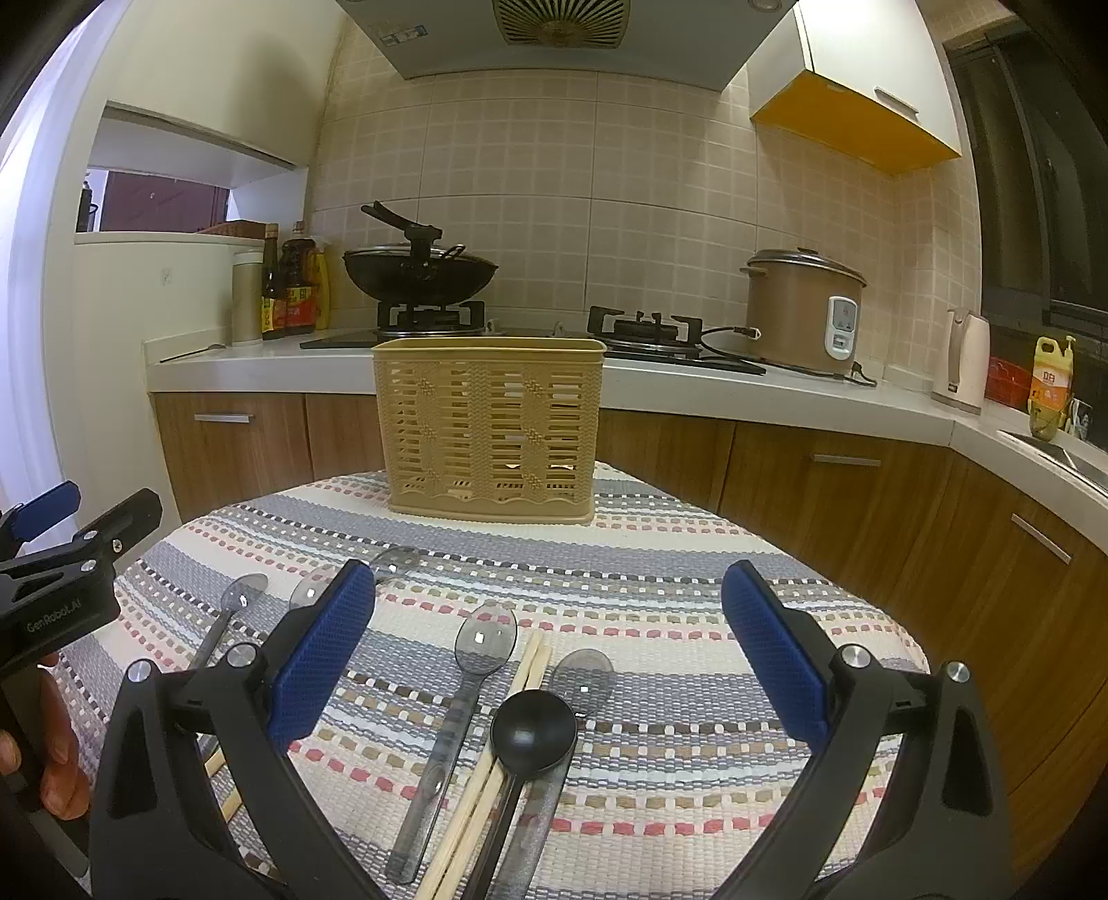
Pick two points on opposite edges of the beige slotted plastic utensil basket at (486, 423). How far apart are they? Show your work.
Physical size ~ 17.9 cm
Opposite edges: (381, 428), (596, 431)
Apparent size = sqrt((596 - 381)**2 + (431 - 428)**2) = 215 px
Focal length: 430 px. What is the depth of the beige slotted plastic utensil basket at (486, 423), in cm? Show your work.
Distance from the camera = focal length * physical size / apparent size = 430 * 17.9 / 215 = 35.8 cm
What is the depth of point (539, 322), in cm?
105.9
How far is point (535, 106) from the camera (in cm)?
85.9
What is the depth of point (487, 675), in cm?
20.5
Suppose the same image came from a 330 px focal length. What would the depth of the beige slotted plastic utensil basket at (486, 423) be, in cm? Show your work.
Distance from the camera = focal length * physical size / apparent size = 330 * 17.9 / 215 = 27.5 cm
